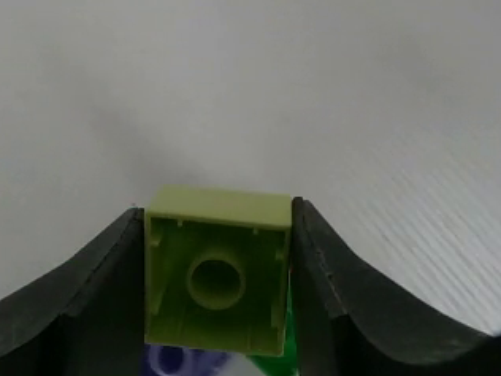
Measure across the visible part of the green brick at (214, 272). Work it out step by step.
Physical size ≈ 3.5 cm
Endpoints: (211, 348), (219, 191)
Apparent size = sqrt((219 - 211)^2 + (348 - 191)^2) = 157 px
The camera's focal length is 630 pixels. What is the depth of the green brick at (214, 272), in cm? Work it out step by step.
Distance from the camera = focal length * physical size / apparent size = 630 * 3.5 / 157 = 14.0 cm
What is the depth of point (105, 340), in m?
0.095
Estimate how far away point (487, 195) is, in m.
0.226
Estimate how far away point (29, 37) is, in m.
0.264
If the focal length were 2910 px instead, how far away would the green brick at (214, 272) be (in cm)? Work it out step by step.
Distance from the camera = focal length * physical size / apparent size = 2910 * 3.5 / 157 = 64.9 cm
